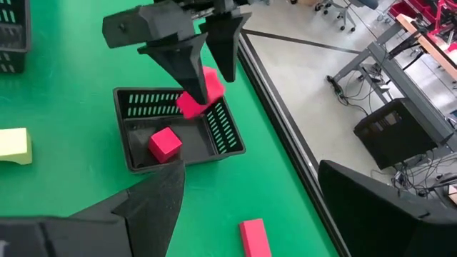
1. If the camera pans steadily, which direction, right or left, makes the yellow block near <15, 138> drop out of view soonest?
Right
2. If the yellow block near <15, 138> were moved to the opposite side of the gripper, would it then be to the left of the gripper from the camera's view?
No
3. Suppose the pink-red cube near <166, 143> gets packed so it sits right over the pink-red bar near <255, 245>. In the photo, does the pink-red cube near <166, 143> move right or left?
Right
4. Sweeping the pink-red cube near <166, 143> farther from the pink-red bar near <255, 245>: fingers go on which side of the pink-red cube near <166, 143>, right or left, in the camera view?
Right
